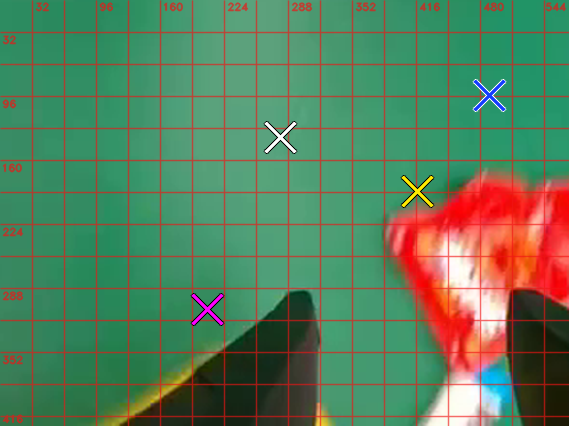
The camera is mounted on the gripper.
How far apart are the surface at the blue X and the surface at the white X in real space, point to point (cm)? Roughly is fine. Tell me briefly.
10 centimetres

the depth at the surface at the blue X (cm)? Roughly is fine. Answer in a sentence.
The surface at the blue X sits about 29 centimetres away.

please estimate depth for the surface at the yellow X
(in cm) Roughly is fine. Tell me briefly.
28 centimetres from the camera.

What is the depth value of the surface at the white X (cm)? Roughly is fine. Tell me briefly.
About 26 centimetres from the camera.

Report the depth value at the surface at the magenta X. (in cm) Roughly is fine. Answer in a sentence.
That's 26 centimetres.

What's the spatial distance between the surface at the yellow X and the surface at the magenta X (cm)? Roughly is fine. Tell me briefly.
Just about 11 centimetres.

